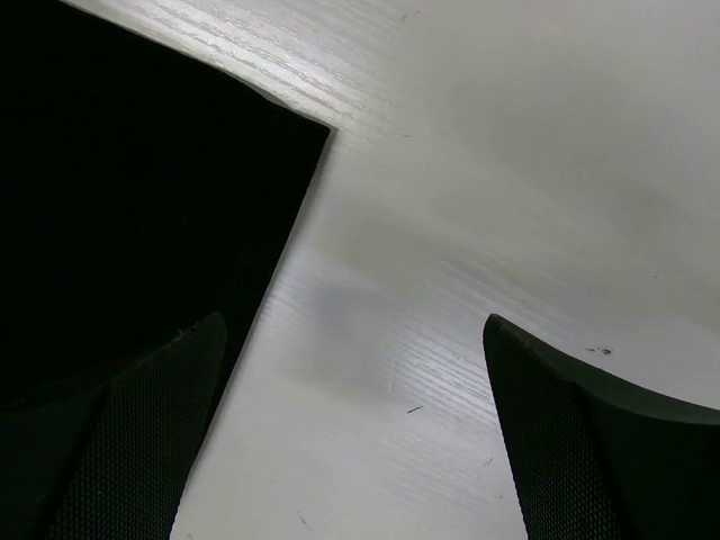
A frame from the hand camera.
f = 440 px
Please tell me the depth of the clothing at pixel (135, 191) as seen from the camera. (in centimeters) Reply in plain English.
Answer: The z-distance from the camera to the clothing at pixel (135, 191) is 18.8 cm.
does the point at (674, 92) sit closer to the lens than the point at (33, 362) does
Answer: yep
Let me check the distance from the point at (489, 81) to the clothing at pixel (135, 191). (in centimeters) Reply in plain English.
Answer: In the real scene, the point at (489, 81) and the clothing at pixel (135, 191) are separated by 15.1 cm, point to point.
Compute the depth of the point at (543, 306) in camera coordinates. (in centimeters) Reply in plain English.
Answer: The point at (543, 306) is at a depth of 18.7 cm.
